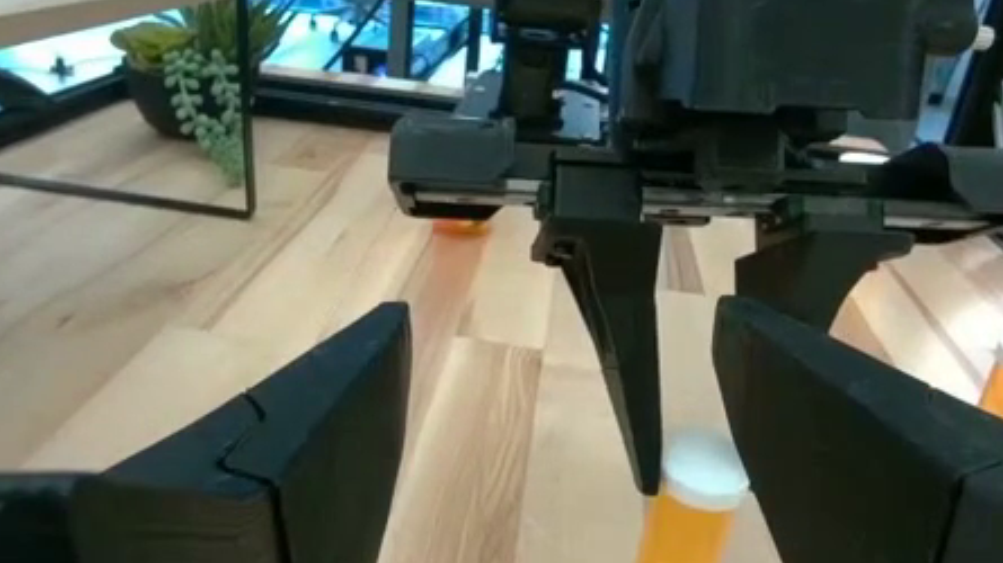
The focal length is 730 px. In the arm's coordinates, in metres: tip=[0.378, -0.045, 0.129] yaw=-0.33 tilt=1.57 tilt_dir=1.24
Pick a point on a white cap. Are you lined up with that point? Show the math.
White cap: at (704, 476)
Spot straight below the gripper: below the image
Gap right in the image ≈ 0.054 m
Gap up in the image ≈ 0.062 m
Image right, in the arm's axes = (cos(yaw), sin(yaw)) = (cos(-0.33), sin(-0.33)) = (0.946, -0.324)
Image up, in the arm's axes = (-sin(yaw), cos(yaw)) = (0.324, 0.946)
Move = gap right · image right + gap up · image up = 0.054 · (0.946, -0.324) + 0.062 · (0.324, 0.946) = (0.071, 0.041) m
Goal = tip + move = (0.378, -0.045) + (0.071, 0.041) = (0.449, -0.004) m
Length of the move = √(0.071² + 0.041²) = 0.082 m
Lined up (within 0.02 m)? 0.082 ≥ 0.02, so no
